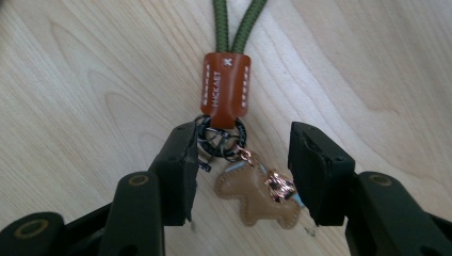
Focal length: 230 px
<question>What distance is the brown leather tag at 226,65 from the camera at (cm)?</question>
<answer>11.8 cm</answer>
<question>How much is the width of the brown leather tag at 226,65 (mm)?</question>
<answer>24 mm</answer>
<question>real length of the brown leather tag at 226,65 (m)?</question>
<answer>0.040 m</answer>
